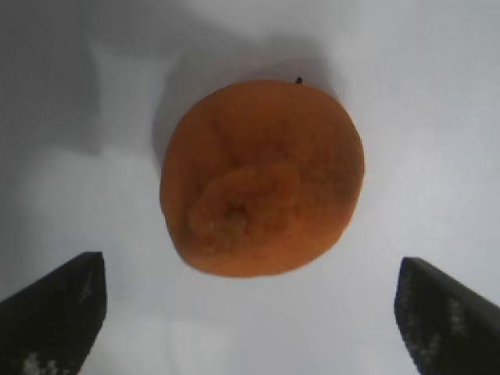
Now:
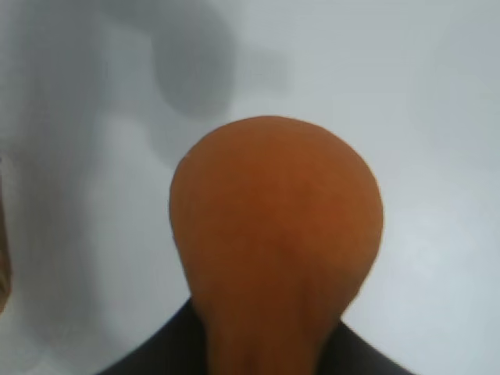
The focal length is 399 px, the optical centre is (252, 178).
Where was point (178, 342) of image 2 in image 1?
on the gripper
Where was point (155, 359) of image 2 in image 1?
on the gripper
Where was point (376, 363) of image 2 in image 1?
on the gripper
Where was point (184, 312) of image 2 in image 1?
on the gripper
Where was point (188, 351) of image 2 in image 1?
on the gripper
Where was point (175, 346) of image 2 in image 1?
on the gripper
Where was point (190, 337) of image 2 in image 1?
on the gripper
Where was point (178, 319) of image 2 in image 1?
on the gripper
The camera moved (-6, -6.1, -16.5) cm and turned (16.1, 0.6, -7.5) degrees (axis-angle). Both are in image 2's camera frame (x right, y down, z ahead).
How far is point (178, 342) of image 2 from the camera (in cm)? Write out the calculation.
In image 1: it moves with the camera, so can't triangulate
Estimated depth ≈ 7.3 cm
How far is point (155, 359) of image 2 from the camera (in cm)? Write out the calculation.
In image 1: it moves with the camera, so can't triangulate
Estimated depth ≈ 6.7 cm
